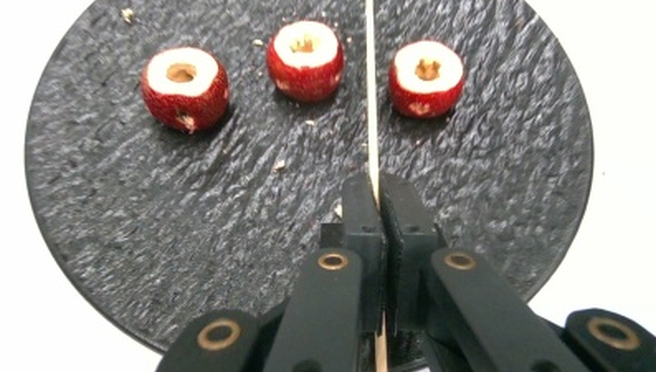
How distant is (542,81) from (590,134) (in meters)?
0.03

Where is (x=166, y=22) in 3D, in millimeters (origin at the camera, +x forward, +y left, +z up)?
(160, 72, 73)

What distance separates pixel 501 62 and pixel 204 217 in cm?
13.7

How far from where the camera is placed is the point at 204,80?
0.13m

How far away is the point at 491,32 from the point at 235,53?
11.6 cm

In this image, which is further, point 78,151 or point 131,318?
point 78,151

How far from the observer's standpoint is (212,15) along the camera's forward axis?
0.17m

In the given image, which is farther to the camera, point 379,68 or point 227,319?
point 379,68

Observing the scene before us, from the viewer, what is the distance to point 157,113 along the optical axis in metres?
0.13

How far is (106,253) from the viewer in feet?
0.36

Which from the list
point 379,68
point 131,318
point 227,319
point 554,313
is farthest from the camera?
point 379,68

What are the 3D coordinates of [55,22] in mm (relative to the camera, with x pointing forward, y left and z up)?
(179, 135, 81)

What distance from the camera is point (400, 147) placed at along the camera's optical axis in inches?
5.57

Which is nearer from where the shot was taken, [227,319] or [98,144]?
[227,319]

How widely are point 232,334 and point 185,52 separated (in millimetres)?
113

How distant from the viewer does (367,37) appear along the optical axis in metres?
0.16

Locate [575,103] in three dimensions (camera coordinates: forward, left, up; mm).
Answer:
(136, -97, 32)

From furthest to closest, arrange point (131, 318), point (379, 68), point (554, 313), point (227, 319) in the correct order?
point (379, 68), point (554, 313), point (131, 318), point (227, 319)

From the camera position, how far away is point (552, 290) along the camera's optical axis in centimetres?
12.7

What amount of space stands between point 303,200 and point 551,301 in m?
0.10

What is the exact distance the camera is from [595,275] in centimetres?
13.0

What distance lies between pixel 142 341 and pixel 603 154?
187 millimetres

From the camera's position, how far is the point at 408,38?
0.540 feet
